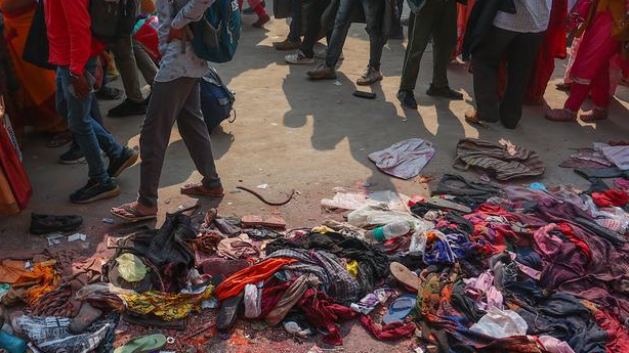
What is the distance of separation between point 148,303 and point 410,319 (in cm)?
151

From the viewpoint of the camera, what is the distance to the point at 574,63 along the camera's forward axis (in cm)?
644

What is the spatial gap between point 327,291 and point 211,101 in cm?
244

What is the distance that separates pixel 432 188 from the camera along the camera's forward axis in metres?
5.09

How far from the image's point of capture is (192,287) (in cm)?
368

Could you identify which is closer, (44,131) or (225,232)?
(225,232)

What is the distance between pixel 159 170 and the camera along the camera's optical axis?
423 centimetres

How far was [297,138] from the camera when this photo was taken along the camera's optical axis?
578 cm

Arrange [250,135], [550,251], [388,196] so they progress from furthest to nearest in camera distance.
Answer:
[250,135]
[388,196]
[550,251]

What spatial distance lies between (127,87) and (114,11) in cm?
188

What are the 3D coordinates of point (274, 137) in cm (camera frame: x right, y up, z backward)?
(-40, 36, -578)

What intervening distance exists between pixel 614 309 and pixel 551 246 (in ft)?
1.64

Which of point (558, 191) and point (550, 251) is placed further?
point (558, 191)

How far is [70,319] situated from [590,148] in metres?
4.77

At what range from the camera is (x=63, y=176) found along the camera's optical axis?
16.1ft

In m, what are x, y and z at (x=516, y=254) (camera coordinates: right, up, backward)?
(1.26, -0.50, -4.21)

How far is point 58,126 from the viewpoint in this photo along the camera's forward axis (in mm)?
5422

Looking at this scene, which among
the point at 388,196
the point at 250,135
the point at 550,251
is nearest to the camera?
the point at 550,251

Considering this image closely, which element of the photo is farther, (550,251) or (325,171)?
(325,171)

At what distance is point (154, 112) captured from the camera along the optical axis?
4049mm

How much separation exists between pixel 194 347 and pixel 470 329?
151 cm

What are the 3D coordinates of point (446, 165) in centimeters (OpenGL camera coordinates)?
(108, 9, -547)

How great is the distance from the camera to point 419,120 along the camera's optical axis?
627cm
